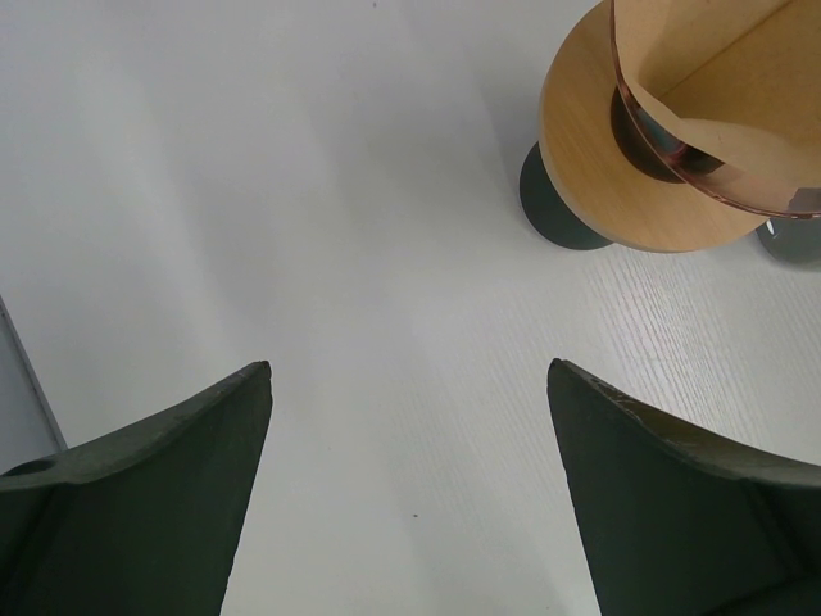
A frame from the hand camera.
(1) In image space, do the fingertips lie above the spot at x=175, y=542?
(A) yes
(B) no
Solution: (A)
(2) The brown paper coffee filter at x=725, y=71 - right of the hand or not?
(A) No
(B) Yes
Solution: (B)
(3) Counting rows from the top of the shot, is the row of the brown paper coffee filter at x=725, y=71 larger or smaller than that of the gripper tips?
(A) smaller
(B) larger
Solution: (A)
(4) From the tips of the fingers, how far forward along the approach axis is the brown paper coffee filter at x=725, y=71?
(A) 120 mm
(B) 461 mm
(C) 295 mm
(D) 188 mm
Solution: (A)
